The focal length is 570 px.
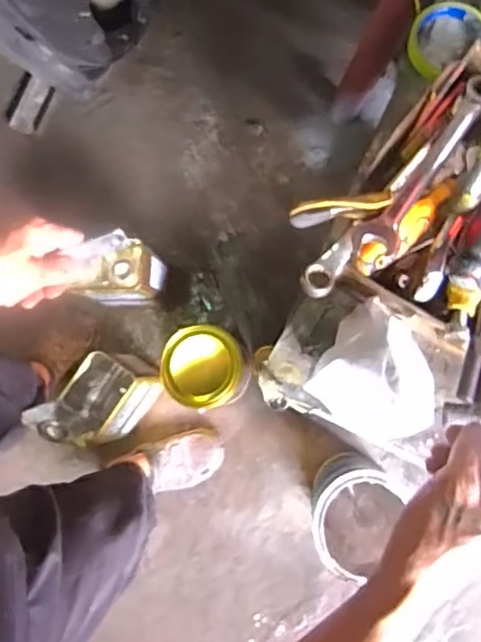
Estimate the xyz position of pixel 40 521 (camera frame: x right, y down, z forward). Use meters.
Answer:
(-0.204, 0.203, 0.645)

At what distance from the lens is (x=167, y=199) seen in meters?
1.385

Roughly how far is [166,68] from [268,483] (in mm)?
1046

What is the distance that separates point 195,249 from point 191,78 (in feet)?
1.514

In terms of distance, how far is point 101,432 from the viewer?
3.655 feet

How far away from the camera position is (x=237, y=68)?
4.643ft

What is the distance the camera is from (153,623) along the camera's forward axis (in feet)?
4.185

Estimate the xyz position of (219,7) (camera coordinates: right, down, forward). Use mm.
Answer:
(-57, -813, 1406)

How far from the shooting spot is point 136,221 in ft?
4.564

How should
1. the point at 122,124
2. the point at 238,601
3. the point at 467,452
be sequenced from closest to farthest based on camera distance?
the point at 467,452
the point at 238,601
the point at 122,124

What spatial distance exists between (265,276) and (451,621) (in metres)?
0.823

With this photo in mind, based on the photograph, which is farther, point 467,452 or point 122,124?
point 122,124

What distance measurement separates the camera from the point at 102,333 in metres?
1.348

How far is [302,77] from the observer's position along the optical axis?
1.372m

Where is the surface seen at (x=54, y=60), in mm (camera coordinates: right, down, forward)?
(-417, -588, 1268)

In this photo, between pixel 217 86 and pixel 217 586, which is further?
pixel 217 86

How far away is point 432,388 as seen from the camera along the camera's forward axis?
0.539 m

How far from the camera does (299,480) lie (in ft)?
4.234

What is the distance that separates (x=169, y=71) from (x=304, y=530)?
114.0 centimetres

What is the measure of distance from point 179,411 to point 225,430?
0.366 ft

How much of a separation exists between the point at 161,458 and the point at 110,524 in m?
0.475

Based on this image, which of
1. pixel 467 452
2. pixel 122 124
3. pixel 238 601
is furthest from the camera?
pixel 122 124

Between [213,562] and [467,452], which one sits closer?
[467,452]
